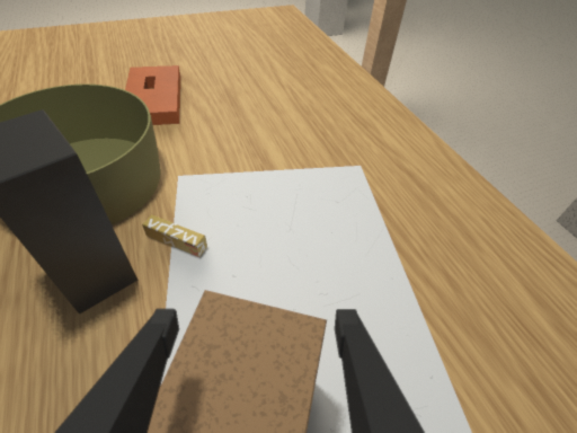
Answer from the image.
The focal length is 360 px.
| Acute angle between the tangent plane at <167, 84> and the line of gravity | 90 deg |
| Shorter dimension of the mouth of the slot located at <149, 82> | 1.3 cm |
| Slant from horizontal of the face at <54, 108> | 88 deg |
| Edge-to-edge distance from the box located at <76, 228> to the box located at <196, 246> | 2.7 cm |
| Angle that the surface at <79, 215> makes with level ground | 90 deg |
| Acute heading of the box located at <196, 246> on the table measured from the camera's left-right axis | 23 deg |
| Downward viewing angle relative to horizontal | 48 deg |
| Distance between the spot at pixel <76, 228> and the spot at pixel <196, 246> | 9.7 cm |
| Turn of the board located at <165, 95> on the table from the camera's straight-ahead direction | 13 deg |
